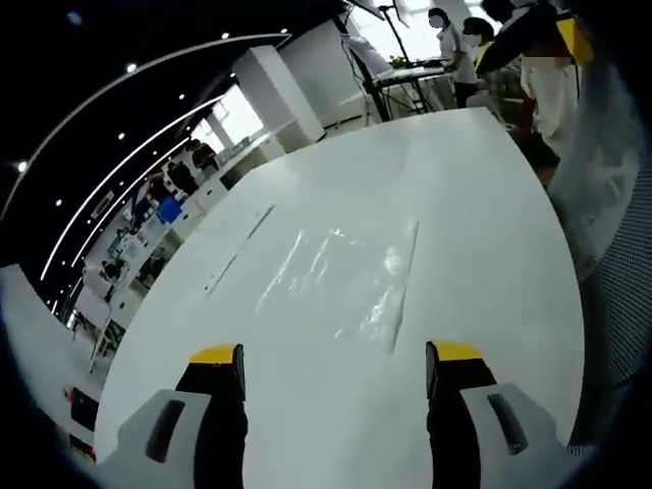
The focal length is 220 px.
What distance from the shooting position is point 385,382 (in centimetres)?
15.5

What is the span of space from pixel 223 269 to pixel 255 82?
4620 millimetres

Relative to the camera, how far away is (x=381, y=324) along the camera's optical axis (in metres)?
0.199

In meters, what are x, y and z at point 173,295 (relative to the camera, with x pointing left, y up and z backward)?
(0.467, -0.149, -0.497)

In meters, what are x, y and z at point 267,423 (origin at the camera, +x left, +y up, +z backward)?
(0.068, -0.187, -0.161)

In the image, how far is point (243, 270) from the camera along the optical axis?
15.38 inches

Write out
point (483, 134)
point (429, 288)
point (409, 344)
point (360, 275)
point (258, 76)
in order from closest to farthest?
point (409, 344), point (429, 288), point (360, 275), point (483, 134), point (258, 76)

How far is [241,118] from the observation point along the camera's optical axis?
14.304 feet

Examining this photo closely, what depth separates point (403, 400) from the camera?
13.6 centimetres

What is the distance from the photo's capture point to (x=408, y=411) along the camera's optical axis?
0.127m

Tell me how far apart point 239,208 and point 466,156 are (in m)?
0.689

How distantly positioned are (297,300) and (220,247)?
380 millimetres

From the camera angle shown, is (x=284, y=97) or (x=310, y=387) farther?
(x=284, y=97)

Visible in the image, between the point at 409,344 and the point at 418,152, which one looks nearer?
the point at 409,344

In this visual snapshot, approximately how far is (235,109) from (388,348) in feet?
19.167

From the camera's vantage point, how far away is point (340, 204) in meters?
0.394

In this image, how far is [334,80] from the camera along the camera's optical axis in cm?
364.4

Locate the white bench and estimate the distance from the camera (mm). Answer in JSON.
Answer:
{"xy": [458, 182], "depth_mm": 285}
